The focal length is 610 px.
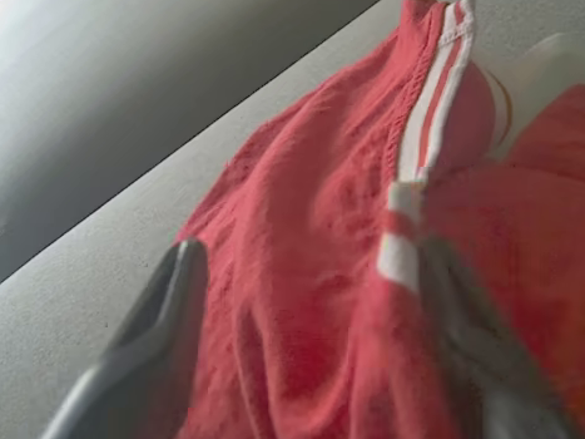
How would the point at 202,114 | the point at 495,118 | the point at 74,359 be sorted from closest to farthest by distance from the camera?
the point at 495,118, the point at 74,359, the point at 202,114

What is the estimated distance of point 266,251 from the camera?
153 millimetres

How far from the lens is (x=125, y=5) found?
0.730m

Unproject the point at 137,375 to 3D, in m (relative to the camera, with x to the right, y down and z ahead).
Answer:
(-0.020, 0.020, 0.079)

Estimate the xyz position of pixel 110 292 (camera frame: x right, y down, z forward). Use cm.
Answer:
(-8.5, 3.4, 29.1)

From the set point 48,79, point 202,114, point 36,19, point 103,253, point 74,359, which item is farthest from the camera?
point 36,19

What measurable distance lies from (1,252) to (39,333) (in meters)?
0.268

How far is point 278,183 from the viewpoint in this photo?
0.182m

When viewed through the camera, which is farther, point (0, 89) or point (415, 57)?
point (0, 89)

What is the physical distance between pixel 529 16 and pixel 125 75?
399mm

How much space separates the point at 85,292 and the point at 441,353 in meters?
0.252

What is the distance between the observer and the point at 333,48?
0.374 m

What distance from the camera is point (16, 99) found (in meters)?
0.672

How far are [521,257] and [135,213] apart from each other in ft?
0.806

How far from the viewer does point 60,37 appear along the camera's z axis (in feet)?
2.512

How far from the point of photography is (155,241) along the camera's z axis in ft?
0.992

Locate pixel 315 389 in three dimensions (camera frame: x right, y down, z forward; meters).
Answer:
(0.004, 0.032, 0.116)

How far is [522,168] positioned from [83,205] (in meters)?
0.445

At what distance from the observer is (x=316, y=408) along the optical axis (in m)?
0.112

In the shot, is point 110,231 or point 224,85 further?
point 224,85

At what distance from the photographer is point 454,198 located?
0.153 meters

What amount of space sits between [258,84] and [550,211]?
441mm

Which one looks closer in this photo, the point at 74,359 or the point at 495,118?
the point at 495,118
